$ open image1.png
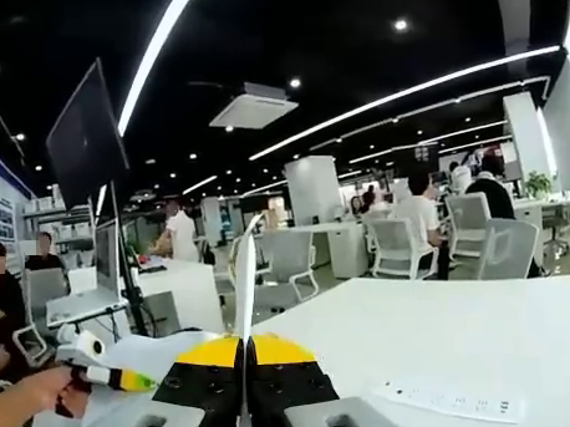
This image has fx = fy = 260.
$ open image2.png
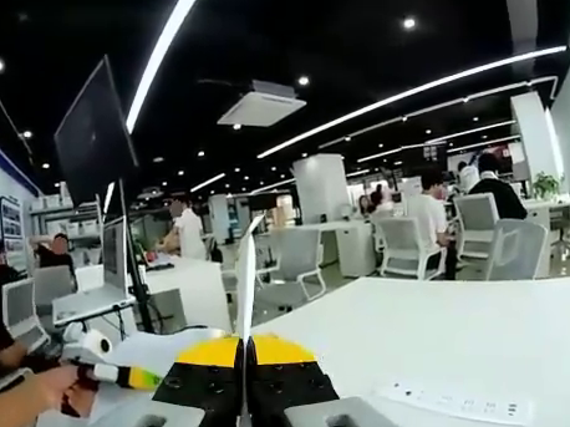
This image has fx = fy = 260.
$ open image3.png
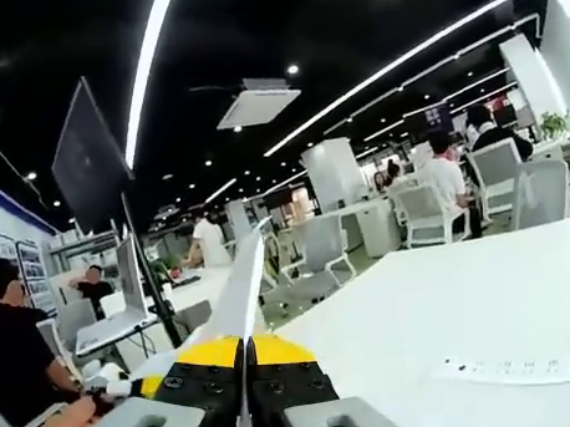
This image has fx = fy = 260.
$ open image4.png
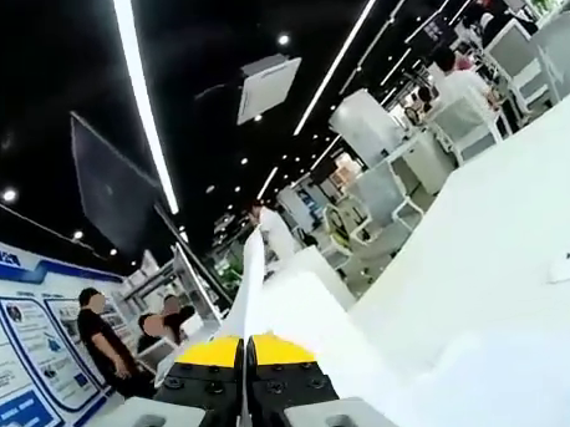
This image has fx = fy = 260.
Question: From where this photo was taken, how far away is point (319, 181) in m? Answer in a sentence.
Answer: It's 5.30 m away.

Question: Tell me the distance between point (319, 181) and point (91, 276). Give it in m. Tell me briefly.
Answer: Around 4.66 m, point to point.

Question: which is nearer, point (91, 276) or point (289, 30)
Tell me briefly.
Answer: Should be point (289, 30).

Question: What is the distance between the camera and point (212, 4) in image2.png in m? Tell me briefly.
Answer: Maybe 1.71 m.

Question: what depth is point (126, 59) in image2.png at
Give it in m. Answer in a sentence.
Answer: Point (126, 59) in image2.png sits about 2.01 m away.

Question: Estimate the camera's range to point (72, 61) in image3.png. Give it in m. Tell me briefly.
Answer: Estimated at 1.49 m.

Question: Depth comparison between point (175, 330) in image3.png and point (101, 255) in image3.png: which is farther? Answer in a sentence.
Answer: Point (101, 255) in image3.png is further away.

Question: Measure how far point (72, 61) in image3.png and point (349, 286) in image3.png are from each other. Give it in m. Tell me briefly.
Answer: Looks like 2.74 m.

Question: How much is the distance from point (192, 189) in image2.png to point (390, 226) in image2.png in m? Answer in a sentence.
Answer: They're about 3.91 m apart.

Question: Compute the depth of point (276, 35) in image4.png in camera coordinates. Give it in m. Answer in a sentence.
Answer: Its depth is about 2.79 m.

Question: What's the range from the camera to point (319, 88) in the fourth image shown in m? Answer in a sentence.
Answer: Point (319, 88) in the fourth image shown sits about 4.53 m away.

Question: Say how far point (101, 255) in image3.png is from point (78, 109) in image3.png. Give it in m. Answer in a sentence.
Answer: It's about 4.59 m.

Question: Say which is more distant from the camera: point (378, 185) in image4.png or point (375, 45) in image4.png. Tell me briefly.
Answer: Probably point (375, 45) in image4.png.

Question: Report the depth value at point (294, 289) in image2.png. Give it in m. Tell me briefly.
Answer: 2.14 m or so.

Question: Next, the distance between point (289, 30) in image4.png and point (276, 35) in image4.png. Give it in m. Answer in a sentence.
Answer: They're about 0.22 m apart.

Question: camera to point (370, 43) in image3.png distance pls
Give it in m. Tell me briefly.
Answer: Approximately 3.02 m.

